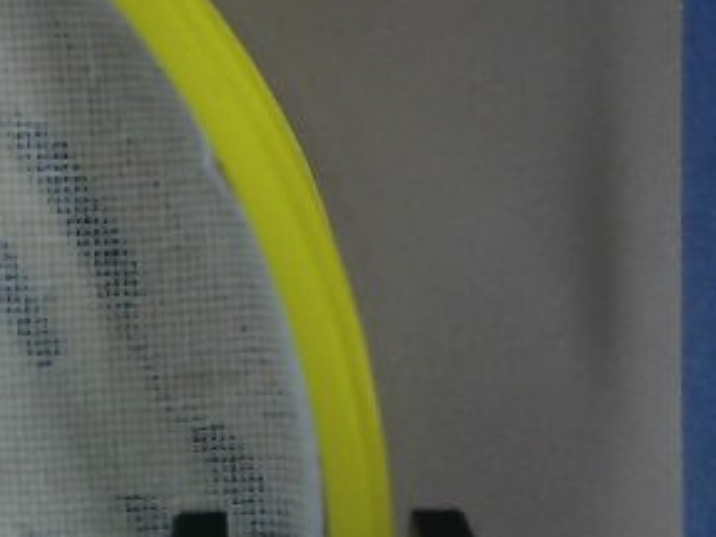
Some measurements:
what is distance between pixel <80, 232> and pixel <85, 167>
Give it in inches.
0.4
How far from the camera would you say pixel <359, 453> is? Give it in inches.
5.5
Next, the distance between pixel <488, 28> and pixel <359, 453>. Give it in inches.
2.9
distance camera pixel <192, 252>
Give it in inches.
6.0
